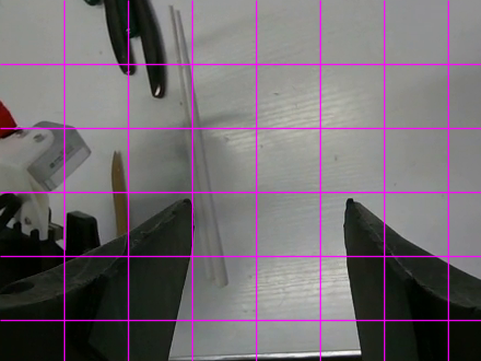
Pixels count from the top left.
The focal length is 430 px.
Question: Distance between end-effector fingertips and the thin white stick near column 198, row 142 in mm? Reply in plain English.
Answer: Around 218 millimetres to the thin white stick near column 198, row 142.

